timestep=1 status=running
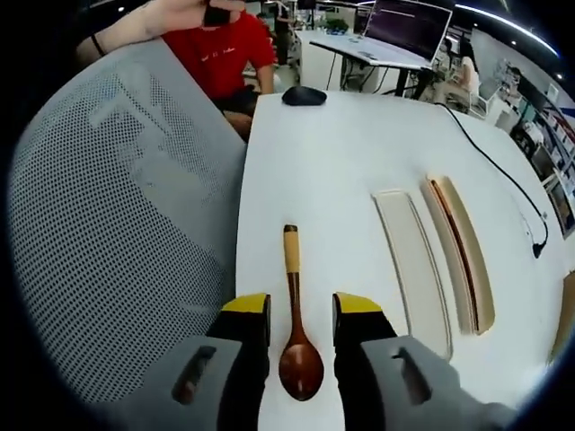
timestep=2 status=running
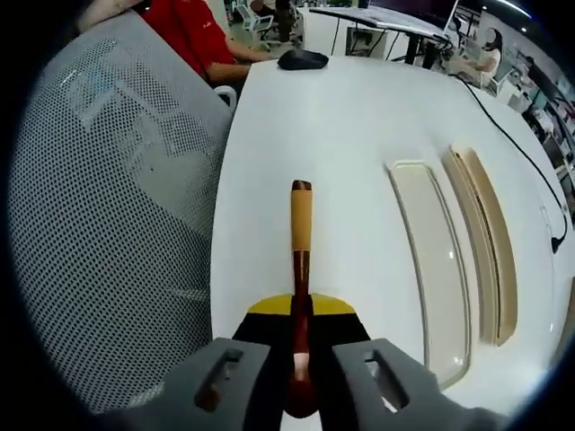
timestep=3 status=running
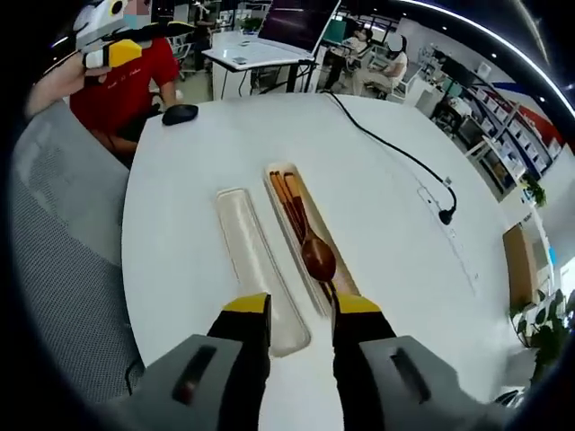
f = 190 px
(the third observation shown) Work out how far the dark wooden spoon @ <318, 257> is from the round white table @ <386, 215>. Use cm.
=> Roughly 16.6cm.
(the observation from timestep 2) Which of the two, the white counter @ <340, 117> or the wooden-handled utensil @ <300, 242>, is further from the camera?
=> That would be the white counter.
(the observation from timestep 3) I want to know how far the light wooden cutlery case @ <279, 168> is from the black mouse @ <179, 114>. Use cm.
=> 30.3cm or so.
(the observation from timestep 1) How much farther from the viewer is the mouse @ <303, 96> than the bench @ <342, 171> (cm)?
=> Around 10.1cm deeper.
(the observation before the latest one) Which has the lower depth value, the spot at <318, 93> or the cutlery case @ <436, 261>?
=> The cutlery case @ <436, 261> sits closer.
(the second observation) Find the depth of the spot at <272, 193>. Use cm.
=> Approximately 17.3cm.
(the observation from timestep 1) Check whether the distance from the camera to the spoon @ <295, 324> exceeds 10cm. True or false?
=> true
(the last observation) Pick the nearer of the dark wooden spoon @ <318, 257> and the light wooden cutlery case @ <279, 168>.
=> It looks like the dark wooden spoon is nearer.
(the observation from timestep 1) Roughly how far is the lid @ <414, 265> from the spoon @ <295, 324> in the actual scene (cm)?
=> Roughly 14.4cm in a straight line.
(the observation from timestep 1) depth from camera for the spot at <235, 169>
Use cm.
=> 27.4cm from the camera.
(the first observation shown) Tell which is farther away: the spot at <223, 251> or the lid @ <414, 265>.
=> My answer is the spot at <223, 251>.
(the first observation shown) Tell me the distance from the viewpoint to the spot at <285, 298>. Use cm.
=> 17.3cm or so.
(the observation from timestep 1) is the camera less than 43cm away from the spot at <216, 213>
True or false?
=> true
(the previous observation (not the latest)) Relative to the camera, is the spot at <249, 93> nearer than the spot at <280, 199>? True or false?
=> false
